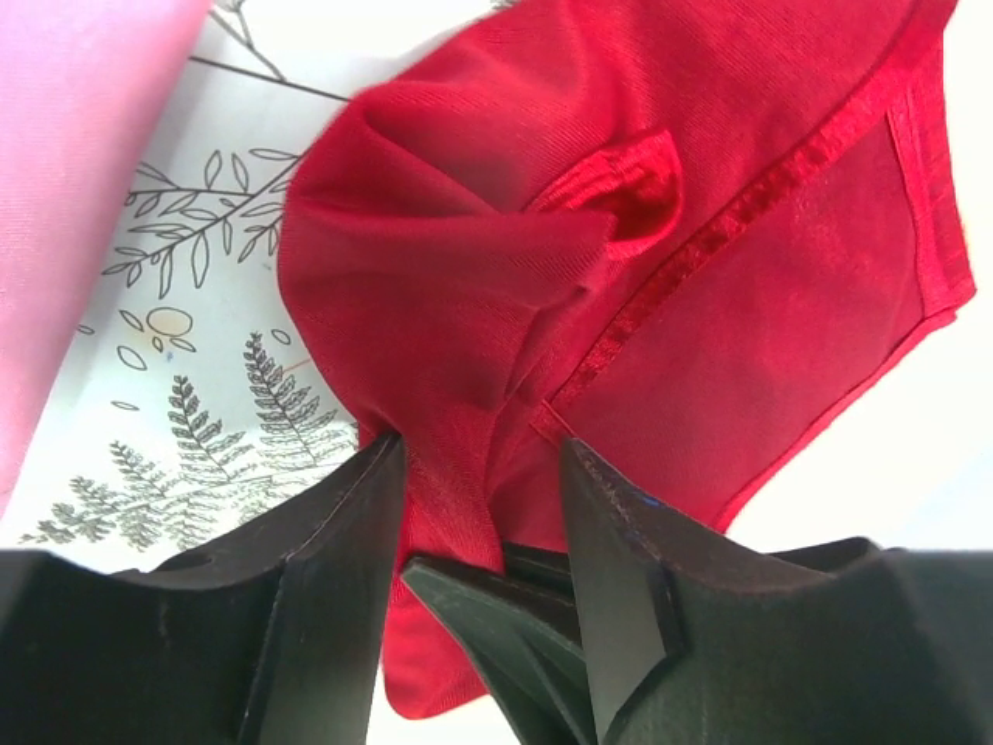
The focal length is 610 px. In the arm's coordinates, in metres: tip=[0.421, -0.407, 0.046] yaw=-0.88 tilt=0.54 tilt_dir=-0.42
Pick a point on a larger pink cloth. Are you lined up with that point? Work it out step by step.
Larger pink cloth: at (90, 69)
Going straight down, the gripper lands at: (475, 446)
Gap right in the image ≈ -0.055 m
Gap up in the image ≈ 0.087 m
Image right, in the arm's axes = (cos(yaw), sin(yaw)) = (cos(-0.88), sin(-0.88)) = (0.637, -0.771)
Image up, in the arm's axes = (-sin(yaw), cos(yaw)) = (0.771, 0.637)
Move = gap right * image right + gap up * image up = -0.055 * (0.637, -0.771) + 0.087 * (0.771, 0.637) = (0.032, 0.098) m
Target = tip + move = (0.421, -0.407) + (0.032, 0.098) = (0.453, -0.309) m
Distance to move = sqrt(0.032^2 + 0.098^2) = 0.103 m
Lined up (within 0.02 m)? 0.103 >= 0.02, so no
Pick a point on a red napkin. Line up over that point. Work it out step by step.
Red napkin: at (649, 228)
Going straight down, the gripper lands at: (475, 446)
Gap right in the image ≈ 0.037 m
Gap up in the image ≈ 0.053 m
Image right, in the arm's axes = (cos(yaw), sin(yaw)) = (cos(-0.88), sin(-0.88)) = (0.637, -0.771)
Image up, in the arm's axes = (-sin(yaw), cos(yaw)) = (0.771, 0.637)
Move = gap right * image right + gap up * image up = 0.037 * (0.637, -0.771) + 0.053 * (0.771, 0.637) = (0.064, 0.005) m
Target = tip + move = (0.421, -0.407) + (0.064, 0.005) = (0.485, -0.402) m
Distance to move = sqrt(0.064^2 + 0.005^2) = 0.064 m
Lined up before the move (within 0.02 m)? 0.064 >= 0.02, so no
